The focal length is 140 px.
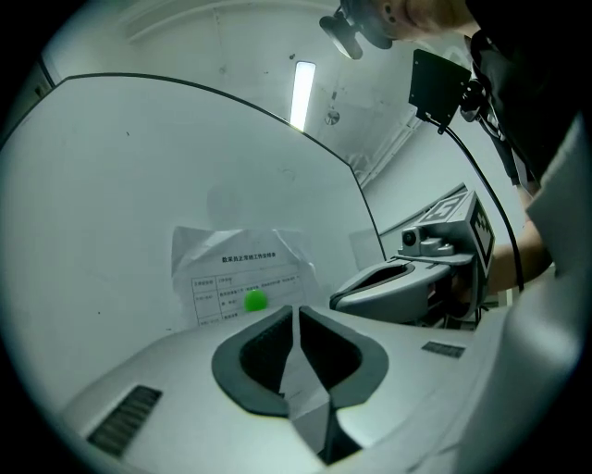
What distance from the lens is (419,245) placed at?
0.12 m

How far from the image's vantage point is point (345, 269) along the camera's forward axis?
30.9 cm

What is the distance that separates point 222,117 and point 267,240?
0.29 meters

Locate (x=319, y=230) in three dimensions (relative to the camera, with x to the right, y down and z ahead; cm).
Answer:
(5.1, -1.4, 29.7)

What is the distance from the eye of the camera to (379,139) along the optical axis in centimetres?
224.0

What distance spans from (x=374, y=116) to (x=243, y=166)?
2.92m

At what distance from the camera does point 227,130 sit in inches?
8.86

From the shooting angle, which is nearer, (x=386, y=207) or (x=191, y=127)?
(x=191, y=127)

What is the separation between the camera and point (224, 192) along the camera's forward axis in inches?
7.36

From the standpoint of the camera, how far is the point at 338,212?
0.38 m

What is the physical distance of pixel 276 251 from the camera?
20.9 cm

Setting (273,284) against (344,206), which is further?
(344,206)

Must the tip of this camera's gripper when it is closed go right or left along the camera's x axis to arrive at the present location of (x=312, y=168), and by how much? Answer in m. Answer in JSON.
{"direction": "right", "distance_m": 0.039}

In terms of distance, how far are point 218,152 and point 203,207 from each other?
0.12 meters

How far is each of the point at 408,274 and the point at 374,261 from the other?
0.38 m

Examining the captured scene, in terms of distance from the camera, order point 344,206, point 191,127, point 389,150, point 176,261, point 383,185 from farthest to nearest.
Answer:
point 383,185, point 389,150, point 344,206, point 191,127, point 176,261

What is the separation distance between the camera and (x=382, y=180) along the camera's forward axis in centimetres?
257.4

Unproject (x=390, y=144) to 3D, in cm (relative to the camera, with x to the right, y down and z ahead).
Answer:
(154.2, -148.7, 176.7)

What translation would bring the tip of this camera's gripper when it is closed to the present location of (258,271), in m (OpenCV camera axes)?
(-0.058, -0.006, 0.071)

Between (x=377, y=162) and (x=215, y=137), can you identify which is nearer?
(x=215, y=137)

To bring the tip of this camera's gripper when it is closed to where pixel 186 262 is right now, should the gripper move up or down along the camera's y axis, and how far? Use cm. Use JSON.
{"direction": "up", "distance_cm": 2.5}

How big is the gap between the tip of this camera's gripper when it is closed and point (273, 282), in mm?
89

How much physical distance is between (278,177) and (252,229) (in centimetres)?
13.9

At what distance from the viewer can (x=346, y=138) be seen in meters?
2.24

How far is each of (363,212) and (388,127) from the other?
2.90 meters

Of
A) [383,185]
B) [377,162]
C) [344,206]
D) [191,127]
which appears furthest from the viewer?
[383,185]

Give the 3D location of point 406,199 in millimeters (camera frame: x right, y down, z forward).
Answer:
(2026, -675, 2119)
